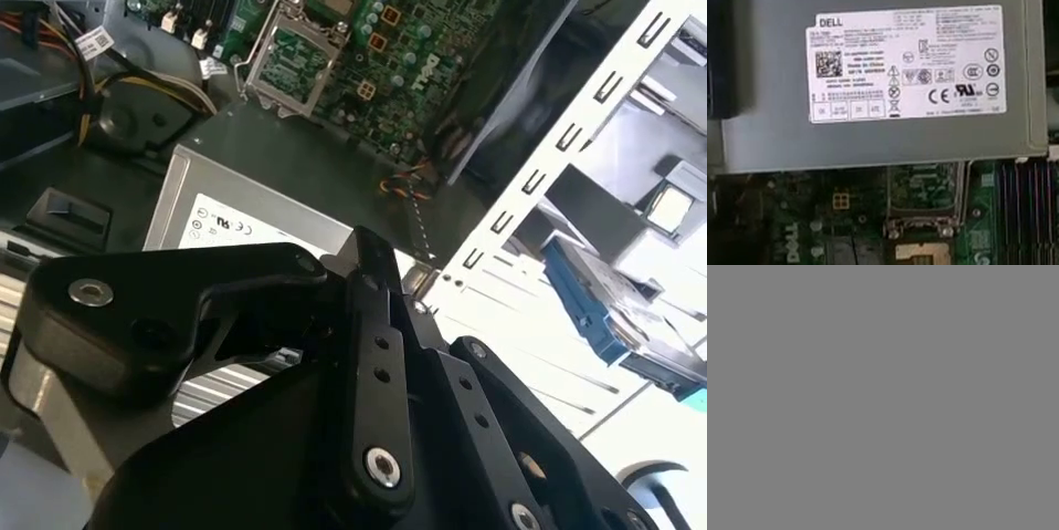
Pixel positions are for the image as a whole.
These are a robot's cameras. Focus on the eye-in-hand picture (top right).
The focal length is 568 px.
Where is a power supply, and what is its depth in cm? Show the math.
Location: (885, 75)
Opposite edges: (735, 72), (1042, 54)
Span in the image = √((1042 − 735)² + (72 − 54)²) = 308 px
True span ≈ 12.1 cm
Distance from the camera = focal length × true span ÷ span in the image = 568 × 12.1 ÷ 308 = 22.3 cm
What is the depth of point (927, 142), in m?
0.22
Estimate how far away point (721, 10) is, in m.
0.21
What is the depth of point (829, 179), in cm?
36.6
